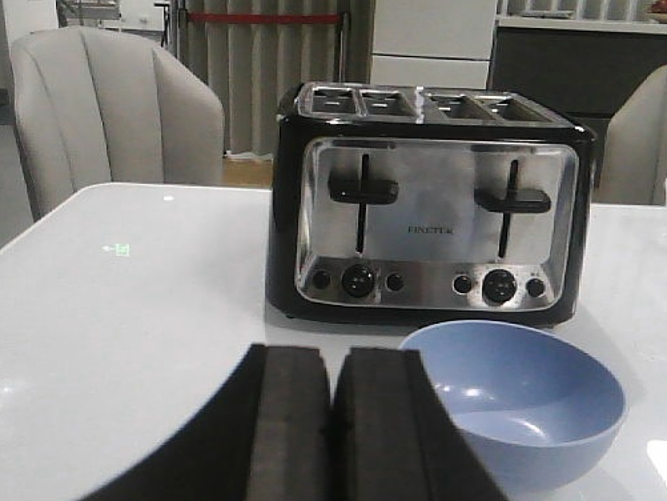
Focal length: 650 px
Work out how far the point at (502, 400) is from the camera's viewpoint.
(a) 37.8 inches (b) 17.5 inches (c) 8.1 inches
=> (b) 17.5 inches
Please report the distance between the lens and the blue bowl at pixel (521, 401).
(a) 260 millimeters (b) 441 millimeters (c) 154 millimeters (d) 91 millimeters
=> (b) 441 millimeters
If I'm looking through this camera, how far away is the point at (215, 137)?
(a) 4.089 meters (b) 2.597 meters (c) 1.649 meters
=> (c) 1.649 meters
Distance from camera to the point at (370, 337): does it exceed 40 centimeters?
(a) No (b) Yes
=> (b) Yes
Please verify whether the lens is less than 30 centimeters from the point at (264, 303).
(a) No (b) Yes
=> (a) No
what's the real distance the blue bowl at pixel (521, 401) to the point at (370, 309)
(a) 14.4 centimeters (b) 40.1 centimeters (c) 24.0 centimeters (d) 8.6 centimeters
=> (a) 14.4 centimeters
